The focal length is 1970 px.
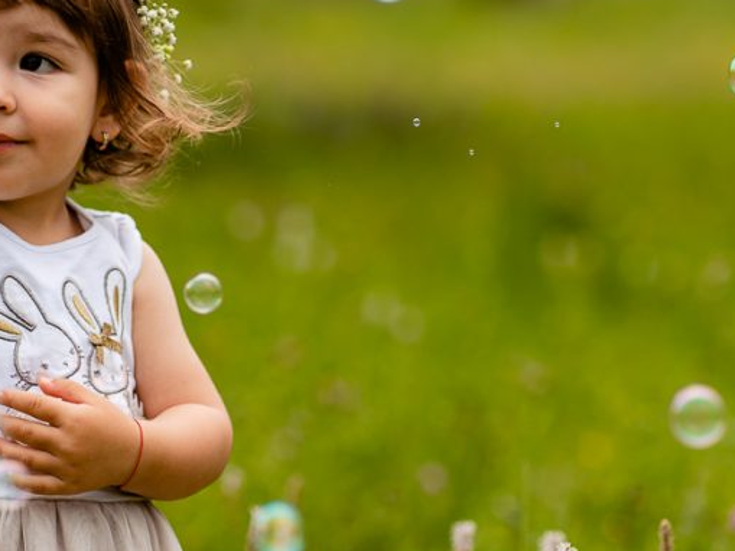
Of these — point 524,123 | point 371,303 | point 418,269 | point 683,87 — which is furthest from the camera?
point 683,87

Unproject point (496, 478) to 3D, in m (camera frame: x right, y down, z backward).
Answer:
(0.39, 0.61, -5.94)

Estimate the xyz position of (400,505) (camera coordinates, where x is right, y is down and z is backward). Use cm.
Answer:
(10, 66, -559)

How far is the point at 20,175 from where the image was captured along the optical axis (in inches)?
109

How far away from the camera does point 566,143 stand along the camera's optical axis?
15.6 m

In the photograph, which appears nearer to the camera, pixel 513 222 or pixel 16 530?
pixel 16 530

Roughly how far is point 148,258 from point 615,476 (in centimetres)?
329

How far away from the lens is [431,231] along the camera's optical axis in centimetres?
1106

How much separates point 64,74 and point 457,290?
6.23 meters

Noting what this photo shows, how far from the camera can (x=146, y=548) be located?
281cm

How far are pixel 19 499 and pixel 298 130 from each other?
13673 mm

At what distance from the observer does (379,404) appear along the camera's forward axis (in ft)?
21.4

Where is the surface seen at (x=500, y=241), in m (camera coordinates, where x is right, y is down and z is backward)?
(0.68, -0.17, -10.08)

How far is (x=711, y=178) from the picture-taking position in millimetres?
13726

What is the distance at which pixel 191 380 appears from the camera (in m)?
2.96

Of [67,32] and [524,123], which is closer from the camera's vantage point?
[67,32]

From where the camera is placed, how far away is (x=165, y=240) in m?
9.95

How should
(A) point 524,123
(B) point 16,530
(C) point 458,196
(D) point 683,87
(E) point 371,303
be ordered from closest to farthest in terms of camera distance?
(B) point 16,530, (E) point 371,303, (C) point 458,196, (A) point 524,123, (D) point 683,87

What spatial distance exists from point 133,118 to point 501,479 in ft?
10.3

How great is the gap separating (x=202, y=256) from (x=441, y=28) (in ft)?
65.8

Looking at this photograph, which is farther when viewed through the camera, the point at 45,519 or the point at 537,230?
the point at 537,230

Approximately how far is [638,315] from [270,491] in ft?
13.0

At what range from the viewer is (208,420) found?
114 inches
